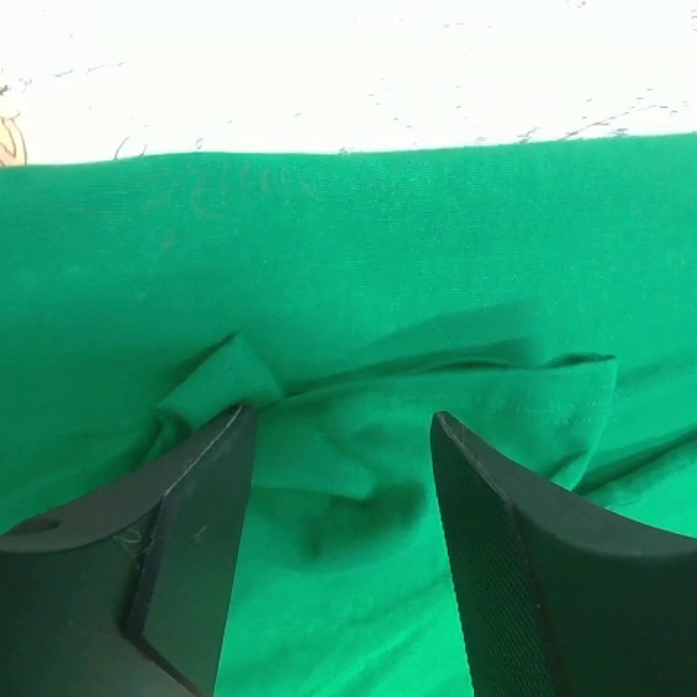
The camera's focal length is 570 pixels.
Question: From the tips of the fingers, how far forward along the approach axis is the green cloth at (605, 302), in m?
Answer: 0.071 m.

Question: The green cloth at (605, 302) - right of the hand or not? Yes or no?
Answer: Yes.

